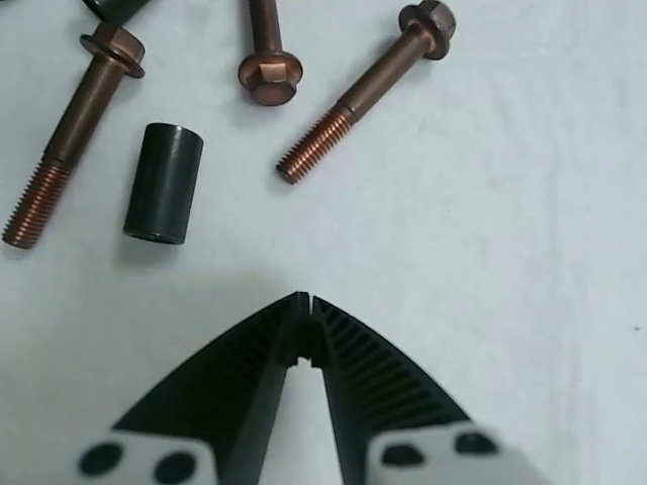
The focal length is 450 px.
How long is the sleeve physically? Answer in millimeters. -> 34 millimeters
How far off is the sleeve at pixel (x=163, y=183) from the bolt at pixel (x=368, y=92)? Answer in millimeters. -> 68 millimeters
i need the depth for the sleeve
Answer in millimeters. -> 132 millimeters
